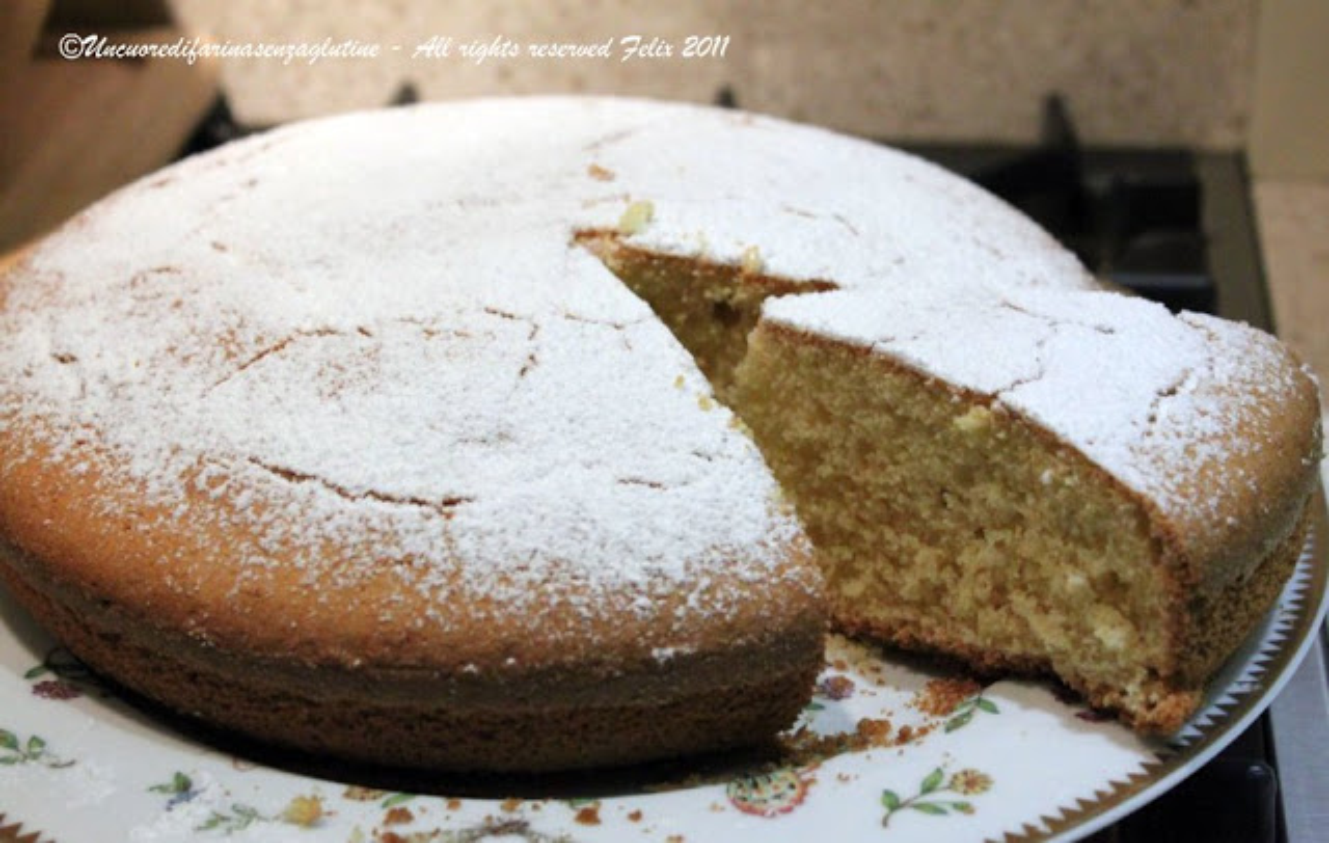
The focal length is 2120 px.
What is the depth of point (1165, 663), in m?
0.377
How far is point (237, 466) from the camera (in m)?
0.386
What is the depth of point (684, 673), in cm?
36.5
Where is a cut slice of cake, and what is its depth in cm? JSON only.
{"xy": [1041, 476], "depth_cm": 38.7}
